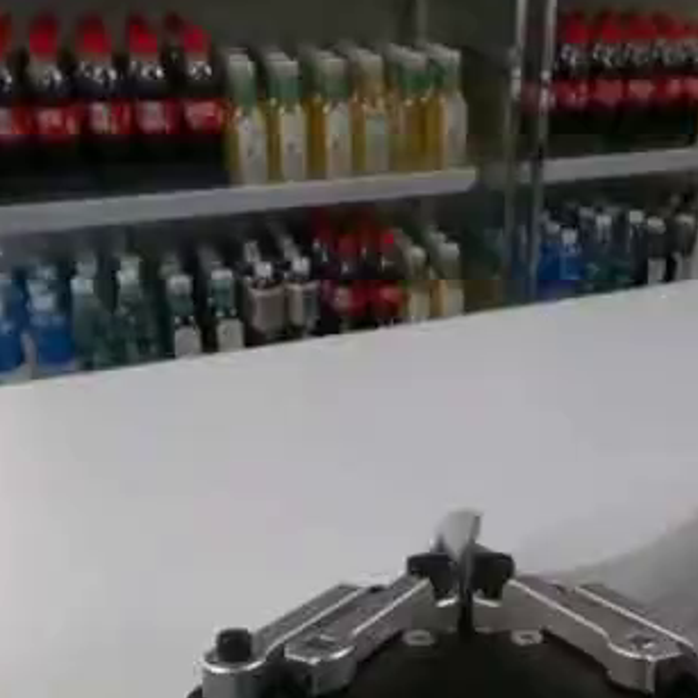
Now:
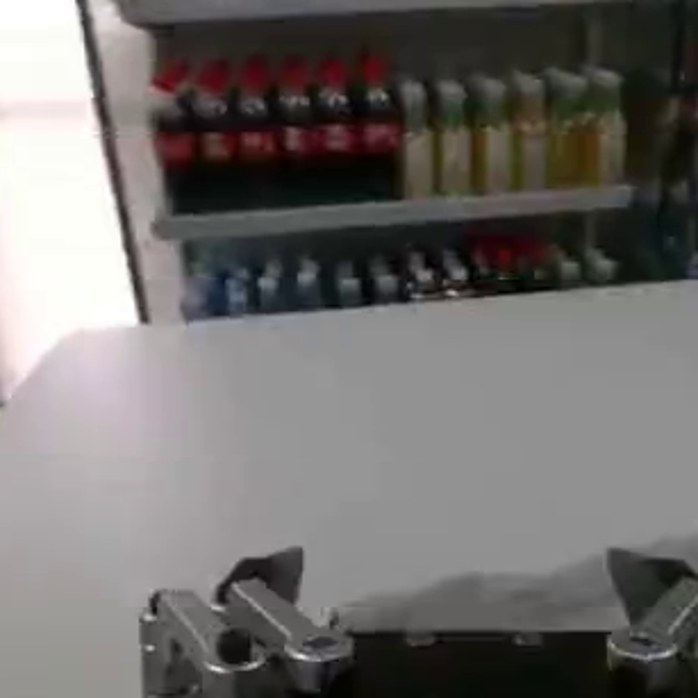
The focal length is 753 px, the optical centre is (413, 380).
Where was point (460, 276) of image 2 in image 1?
[301, 267]
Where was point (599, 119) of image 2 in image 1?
[439, 98]
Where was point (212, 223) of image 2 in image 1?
[4, 217]
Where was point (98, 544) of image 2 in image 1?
out of view
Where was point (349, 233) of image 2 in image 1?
[174, 222]
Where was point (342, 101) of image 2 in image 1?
[157, 73]
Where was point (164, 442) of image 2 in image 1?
[28, 585]
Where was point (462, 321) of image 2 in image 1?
[367, 362]
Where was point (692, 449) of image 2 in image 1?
[679, 525]
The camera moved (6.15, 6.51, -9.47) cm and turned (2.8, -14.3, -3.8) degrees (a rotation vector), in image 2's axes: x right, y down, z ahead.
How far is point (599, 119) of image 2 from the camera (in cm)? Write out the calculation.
Same point in image 1: (439, 98)
Lens distortion: small
Without the rotation = (439, 98) rotated by (-2.8, 14.3, 3.8) degrees = (649, 137)
Parallax in x = 649 − 599 = 50 px
Pixels from centre = 649 − 413 = 236 px
Depth = (focal length × move right − pixels from centre × move ahead) / parallax = (753 × 6.15 − 236 × (-9.47)) / 50 = (4630.95 − (-2234.92)) / 50 = 6865.87 / 50 = 137.3 cm
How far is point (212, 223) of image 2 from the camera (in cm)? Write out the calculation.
Same point in image 1: (4, 217)
Lens distortion: small
Without the rotation = (4, 217) rotated by (-2.8, 14.3, 3.8) degrees = (234, 250)
Parallax in y = 250 − 223 = 27 px
Pixels from centre = 250 − 380 = -130 px
Depth = (focal length × move down − pixels from centre × move ahead) / parallax = (753 × 6.51 − (-130) × (-9.47)) / 27 = (4902.03 − 1231.1) / 27 = 3670.93 / 27 = 136.0 cm
